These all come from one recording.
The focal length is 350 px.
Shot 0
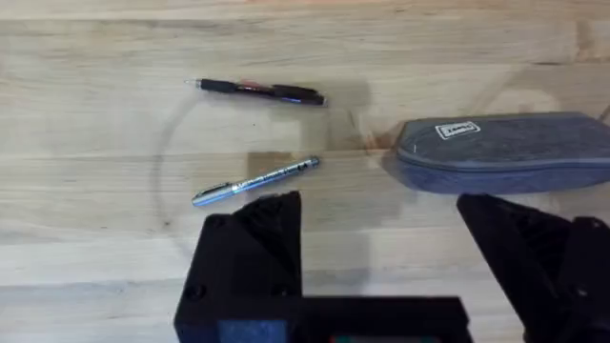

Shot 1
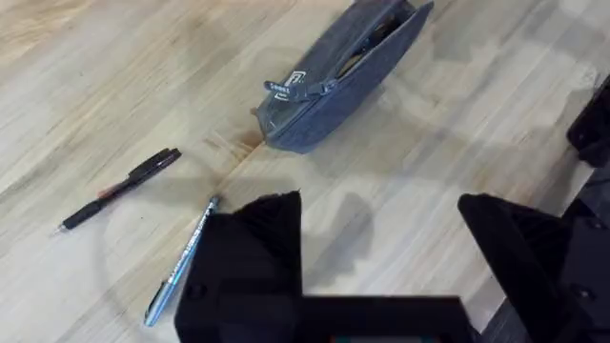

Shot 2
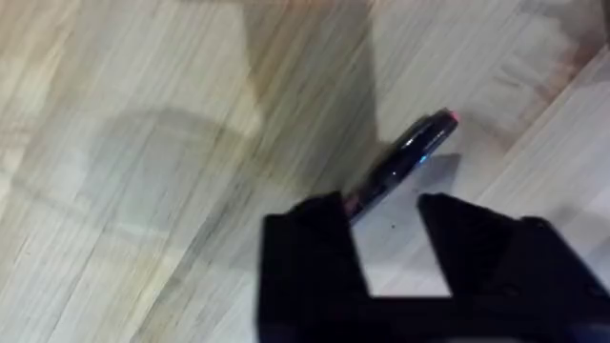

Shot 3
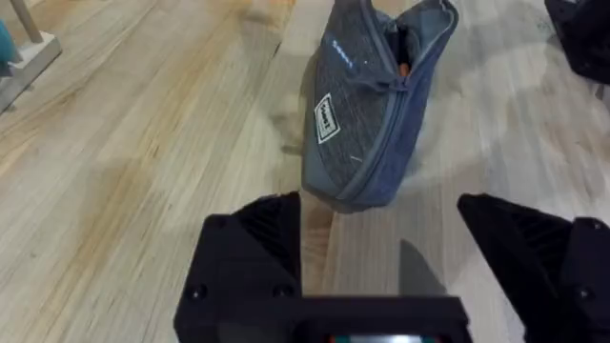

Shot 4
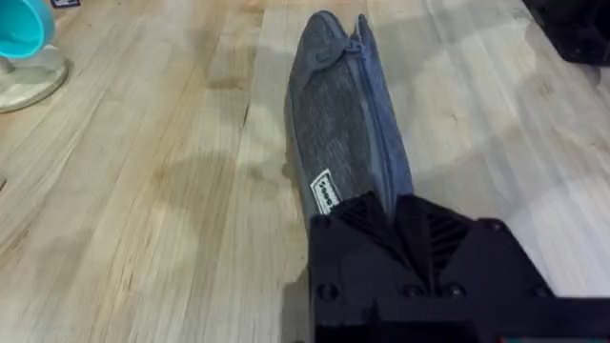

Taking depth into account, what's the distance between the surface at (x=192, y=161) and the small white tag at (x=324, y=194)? around 5.2 inches
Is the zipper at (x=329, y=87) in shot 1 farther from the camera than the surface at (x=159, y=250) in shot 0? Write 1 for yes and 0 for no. 0
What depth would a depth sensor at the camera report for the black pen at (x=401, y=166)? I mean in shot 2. around 7.6 inches
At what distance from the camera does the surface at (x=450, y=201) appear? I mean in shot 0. around 15.6 inches
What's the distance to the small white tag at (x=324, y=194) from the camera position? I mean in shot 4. around 8.6 inches
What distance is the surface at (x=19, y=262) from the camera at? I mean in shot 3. around 8.2 inches
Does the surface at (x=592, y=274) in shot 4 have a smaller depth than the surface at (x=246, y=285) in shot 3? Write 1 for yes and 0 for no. 0
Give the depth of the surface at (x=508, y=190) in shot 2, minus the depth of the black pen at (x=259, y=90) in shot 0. -5.3 inches
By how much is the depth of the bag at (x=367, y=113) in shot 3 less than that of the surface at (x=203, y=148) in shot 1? 5.7 inches
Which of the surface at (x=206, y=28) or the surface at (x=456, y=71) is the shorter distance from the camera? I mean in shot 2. the surface at (x=206, y=28)
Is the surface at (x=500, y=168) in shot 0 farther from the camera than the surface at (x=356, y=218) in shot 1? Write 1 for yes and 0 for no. 0
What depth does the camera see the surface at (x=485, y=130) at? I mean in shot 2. around 8.0 inches
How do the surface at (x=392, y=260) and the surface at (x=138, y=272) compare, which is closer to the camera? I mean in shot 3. the surface at (x=138, y=272)
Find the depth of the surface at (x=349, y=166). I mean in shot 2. around 7.8 inches
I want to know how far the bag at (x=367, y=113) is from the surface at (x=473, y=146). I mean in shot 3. around 6.8 inches
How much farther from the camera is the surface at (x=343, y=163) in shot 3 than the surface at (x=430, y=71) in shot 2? 2.5 inches
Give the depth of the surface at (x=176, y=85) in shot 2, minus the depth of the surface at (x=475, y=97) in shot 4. -8.5 inches
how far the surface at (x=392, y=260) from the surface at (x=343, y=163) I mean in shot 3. around 3.2 inches
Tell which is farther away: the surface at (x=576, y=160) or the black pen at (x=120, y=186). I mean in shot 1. the surface at (x=576, y=160)
